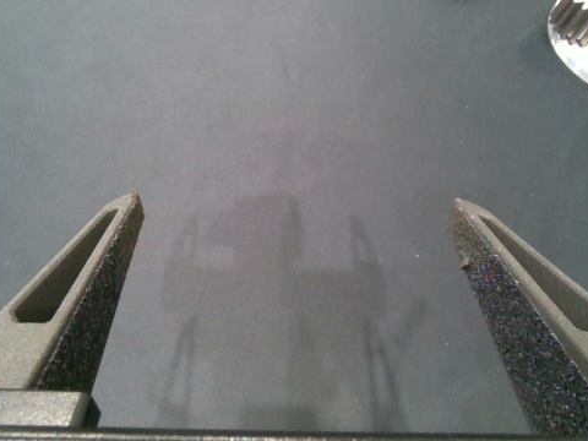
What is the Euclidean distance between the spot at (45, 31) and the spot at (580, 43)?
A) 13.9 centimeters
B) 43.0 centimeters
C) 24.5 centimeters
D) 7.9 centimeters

B)

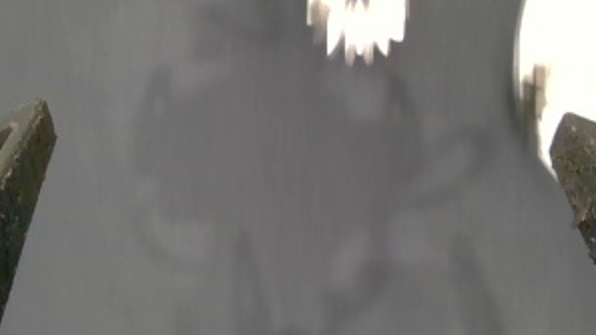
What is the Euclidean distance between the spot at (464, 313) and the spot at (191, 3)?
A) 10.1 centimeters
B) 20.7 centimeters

B)

